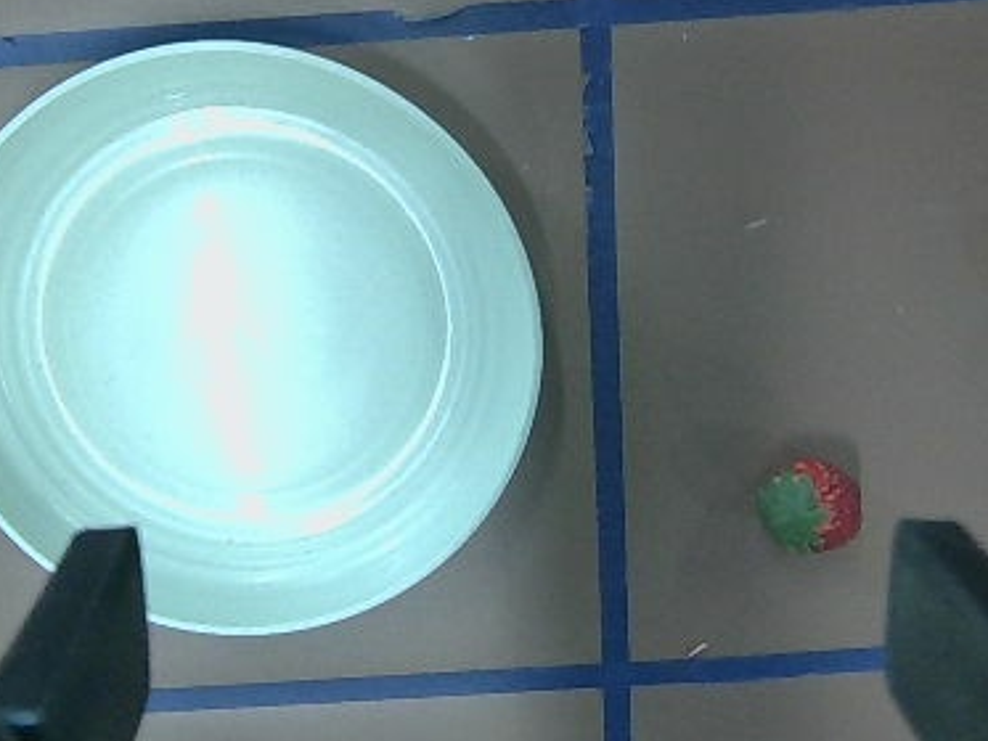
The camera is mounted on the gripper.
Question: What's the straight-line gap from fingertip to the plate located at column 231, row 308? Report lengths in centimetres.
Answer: 26.6 cm

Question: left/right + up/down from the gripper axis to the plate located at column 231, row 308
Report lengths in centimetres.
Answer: 8.2 cm left, 3.3 cm down

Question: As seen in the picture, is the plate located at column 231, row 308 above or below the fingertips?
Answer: above

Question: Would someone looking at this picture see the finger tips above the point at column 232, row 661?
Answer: yes

